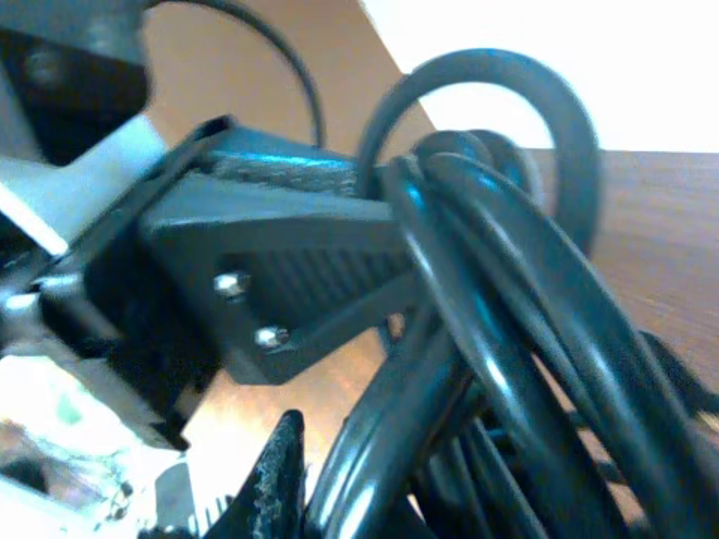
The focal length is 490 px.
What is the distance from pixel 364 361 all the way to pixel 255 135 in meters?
0.601

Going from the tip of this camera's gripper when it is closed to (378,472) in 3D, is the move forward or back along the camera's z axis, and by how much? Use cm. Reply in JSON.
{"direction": "back", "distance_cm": 2.7}

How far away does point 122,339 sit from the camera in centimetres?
11.5

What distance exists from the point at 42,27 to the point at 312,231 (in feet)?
0.239

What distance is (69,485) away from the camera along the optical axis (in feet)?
7.608

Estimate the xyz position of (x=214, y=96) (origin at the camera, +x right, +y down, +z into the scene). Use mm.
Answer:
(-264, -315, 868)

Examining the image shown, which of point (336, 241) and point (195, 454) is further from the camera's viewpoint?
point (195, 454)

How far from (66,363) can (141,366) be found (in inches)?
0.68

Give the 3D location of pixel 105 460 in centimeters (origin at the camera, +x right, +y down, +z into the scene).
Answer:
(-129.9, 97.8, 240.2)

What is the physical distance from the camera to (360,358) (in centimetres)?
73.0

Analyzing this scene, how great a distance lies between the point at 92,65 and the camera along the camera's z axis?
11.2 centimetres

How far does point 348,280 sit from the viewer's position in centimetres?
12.4

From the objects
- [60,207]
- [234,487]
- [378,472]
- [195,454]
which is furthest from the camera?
[195,454]

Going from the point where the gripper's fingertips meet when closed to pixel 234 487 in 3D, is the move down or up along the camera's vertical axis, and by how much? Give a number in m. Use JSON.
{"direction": "down", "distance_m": 0.276}

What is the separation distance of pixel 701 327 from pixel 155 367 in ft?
1.644

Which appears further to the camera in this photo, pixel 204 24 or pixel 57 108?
pixel 204 24

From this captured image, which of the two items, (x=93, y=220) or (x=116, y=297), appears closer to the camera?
(x=116, y=297)

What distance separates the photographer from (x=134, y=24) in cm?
12.1

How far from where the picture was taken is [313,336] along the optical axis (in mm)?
134

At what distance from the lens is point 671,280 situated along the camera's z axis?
0.519m

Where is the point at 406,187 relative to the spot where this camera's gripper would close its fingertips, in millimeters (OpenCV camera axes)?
(14, -48, -11)

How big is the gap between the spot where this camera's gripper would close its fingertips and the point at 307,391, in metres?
0.674

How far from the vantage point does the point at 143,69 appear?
12.6 centimetres

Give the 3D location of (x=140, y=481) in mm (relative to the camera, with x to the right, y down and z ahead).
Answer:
(-1148, 1109, 2467)

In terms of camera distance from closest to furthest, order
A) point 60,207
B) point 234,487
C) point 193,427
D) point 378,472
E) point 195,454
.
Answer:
point 378,472 → point 60,207 → point 234,487 → point 195,454 → point 193,427

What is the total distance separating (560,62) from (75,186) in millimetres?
727

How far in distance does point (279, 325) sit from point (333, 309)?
0.056 ft
